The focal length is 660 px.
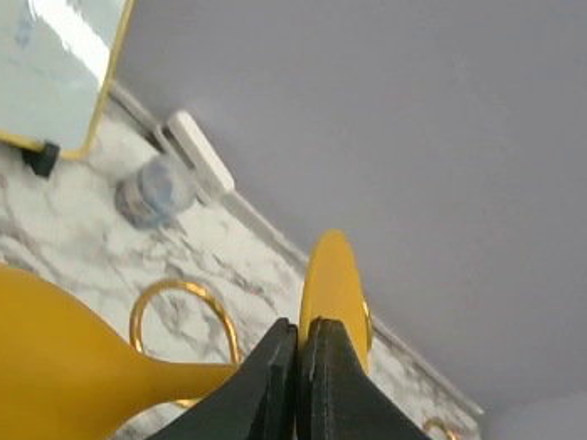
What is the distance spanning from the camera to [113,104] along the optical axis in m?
0.711

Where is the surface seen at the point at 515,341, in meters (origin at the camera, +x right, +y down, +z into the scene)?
(0.337, 0.185, 0.974)

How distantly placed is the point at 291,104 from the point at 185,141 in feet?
0.399

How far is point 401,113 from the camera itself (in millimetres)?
706

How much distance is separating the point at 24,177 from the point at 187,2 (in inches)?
8.90

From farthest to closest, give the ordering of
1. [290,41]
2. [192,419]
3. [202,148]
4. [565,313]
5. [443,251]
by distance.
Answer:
[565,313], [443,251], [202,148], [290,41], [192,419]

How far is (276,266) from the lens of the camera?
2.689 feet

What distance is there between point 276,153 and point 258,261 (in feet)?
0.425

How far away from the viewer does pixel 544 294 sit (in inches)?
34.90

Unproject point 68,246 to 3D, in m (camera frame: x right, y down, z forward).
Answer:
(-0.197, 0.023, 0.590)

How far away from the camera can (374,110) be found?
70.8 cm

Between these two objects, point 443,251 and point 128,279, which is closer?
point 128,279

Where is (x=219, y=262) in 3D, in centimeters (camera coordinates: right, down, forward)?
(-8.1, 4.8, 73.8)

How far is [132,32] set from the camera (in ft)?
2.237

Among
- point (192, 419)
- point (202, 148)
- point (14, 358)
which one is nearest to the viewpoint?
point (192, 419)

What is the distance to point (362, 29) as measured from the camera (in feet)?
2.110

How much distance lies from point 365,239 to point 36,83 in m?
0.445

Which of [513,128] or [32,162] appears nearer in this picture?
[32,162]

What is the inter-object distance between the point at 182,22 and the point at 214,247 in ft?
0.782

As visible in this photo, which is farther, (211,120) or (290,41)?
(211,120)

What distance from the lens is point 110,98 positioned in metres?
0.711

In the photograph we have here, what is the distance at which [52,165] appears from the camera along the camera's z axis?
572 mm

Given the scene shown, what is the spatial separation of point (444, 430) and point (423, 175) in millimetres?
435
